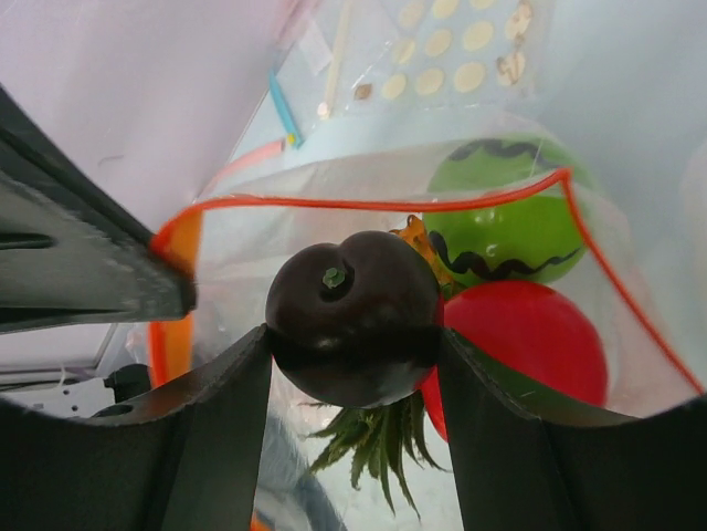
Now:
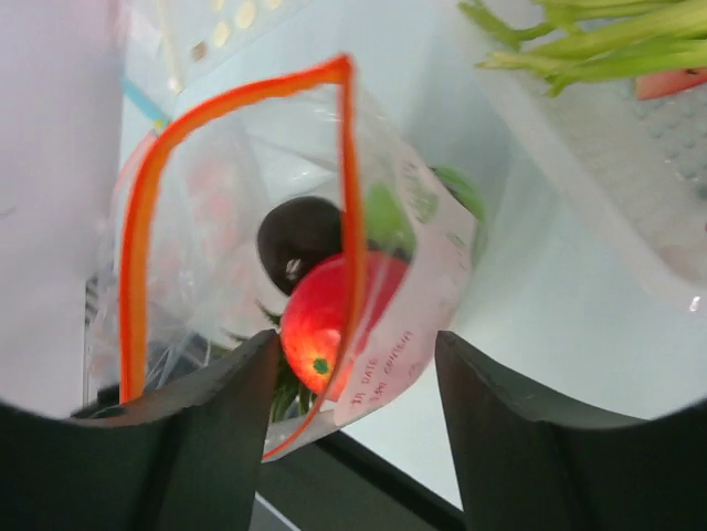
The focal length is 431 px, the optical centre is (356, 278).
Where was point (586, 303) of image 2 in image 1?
out of view
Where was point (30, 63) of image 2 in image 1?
[198, 34]
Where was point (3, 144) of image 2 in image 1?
[141, 97]
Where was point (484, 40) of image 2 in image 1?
out of view
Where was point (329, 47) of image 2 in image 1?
hidden
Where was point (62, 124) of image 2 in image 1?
[198, 96]
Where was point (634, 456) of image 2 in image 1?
on the gripper
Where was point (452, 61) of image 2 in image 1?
[638, 239]
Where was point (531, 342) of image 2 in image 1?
out of view
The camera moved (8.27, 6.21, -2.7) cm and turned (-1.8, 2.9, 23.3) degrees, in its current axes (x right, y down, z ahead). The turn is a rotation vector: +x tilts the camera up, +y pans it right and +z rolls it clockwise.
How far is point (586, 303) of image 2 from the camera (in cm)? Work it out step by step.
Match in image 1: out of view, so can't triangulate
Estimated depth: about 31.5 cm
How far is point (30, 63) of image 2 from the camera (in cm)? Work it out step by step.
Match in image 1: (198, 34)
Lens distortion: small
Without the rotation = (198, 34) rotated by (1.8, -2.9, -23.3) degrees = (80, 101)
Shift in x = 80 - 30 = 50 px
Pixels from centre = 80 - 356 = -276 px
Depth = (focal length * move right - pixels from centre * move ahead) / shift = (431 * 8.27 - (-276) * (-2.7)) / 50 = (3564.37 - 745.2) / 50 = 2819.17 / 50 = 56.4 cm
